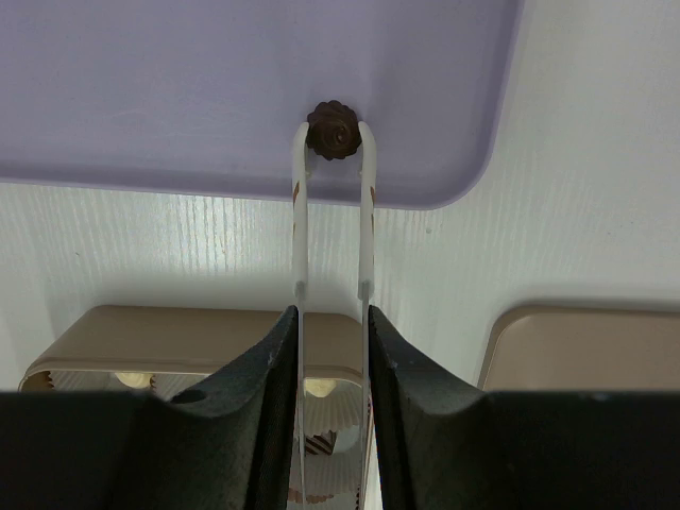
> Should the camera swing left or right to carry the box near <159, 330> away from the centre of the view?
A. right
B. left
A
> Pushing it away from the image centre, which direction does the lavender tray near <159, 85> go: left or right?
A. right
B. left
B
